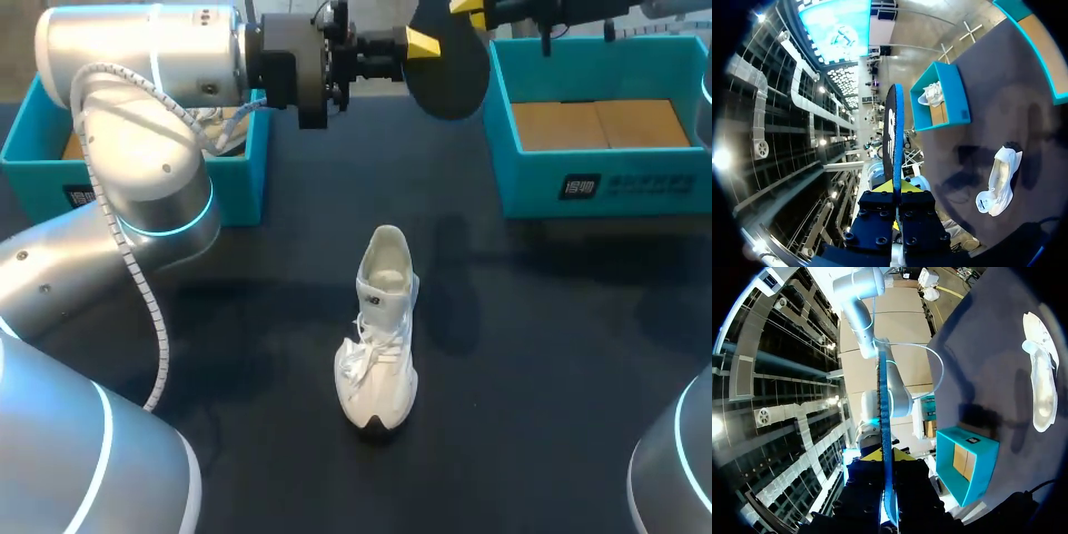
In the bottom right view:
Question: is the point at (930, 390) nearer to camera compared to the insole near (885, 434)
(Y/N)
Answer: N

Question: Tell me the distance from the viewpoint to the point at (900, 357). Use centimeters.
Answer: 205.9 cm

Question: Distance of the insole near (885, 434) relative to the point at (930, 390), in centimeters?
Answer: 232.8 cm

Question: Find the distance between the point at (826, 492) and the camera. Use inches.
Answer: 154.9 in

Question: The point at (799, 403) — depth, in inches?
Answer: 151.0 in

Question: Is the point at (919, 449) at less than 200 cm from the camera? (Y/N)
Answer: N

